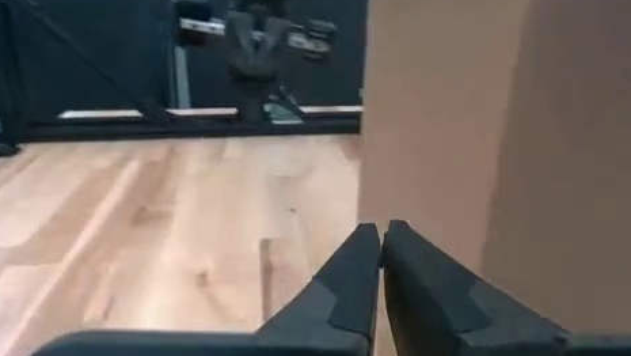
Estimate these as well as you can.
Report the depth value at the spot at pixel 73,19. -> 0.768 m or so.
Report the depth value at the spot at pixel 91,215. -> 0.488 m or so.
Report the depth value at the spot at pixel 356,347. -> 0.034 m or so.
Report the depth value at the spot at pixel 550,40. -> 0.113 m or so.
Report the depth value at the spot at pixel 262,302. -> 0.354 m or so.
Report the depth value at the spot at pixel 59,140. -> 0.707 m or so.
